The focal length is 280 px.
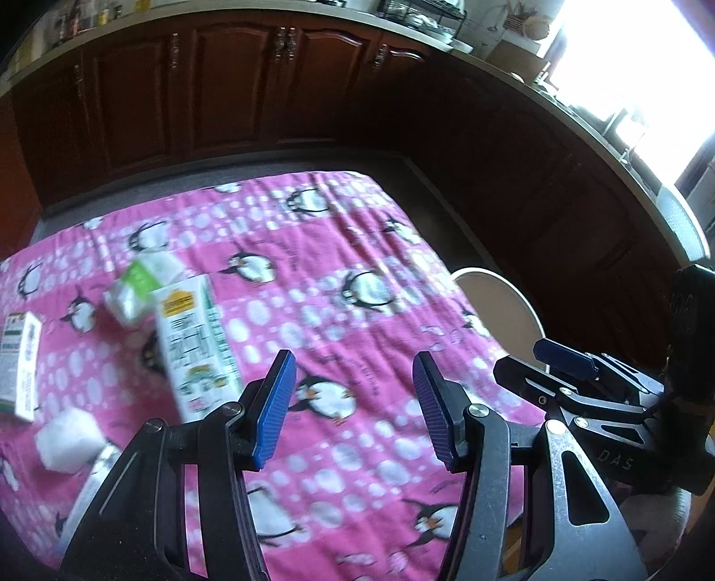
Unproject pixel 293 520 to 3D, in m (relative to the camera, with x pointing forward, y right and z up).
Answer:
(0.141, -0.043, -0.160)

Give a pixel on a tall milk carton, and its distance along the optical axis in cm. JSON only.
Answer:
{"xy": [195, 349], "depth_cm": 16.1}

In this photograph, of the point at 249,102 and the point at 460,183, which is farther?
the point at 460,183

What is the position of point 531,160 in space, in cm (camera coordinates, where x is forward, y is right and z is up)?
(84.0, 70.1, 52.5)

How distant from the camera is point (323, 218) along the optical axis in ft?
1.014

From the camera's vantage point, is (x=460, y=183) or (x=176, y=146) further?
(x=460, y=183)

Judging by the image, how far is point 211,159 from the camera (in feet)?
3.310

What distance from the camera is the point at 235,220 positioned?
0.276 meters

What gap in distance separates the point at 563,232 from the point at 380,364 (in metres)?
1.014

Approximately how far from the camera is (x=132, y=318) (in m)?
0.172

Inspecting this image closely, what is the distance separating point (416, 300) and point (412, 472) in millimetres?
168

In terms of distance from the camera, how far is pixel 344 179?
0.362 metres

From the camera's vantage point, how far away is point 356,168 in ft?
4.384

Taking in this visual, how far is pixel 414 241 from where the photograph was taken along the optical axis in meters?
0.330

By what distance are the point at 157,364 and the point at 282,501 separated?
0.471ft

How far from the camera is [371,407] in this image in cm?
20.9

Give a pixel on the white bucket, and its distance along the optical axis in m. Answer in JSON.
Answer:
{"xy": [500, 291], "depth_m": 0.490}

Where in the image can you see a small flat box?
(20, 358)

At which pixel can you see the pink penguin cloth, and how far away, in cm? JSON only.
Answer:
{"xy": [340, 277], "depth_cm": 27.1}

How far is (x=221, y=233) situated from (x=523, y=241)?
1.134 meters

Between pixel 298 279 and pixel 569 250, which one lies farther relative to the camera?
pixel 569 250
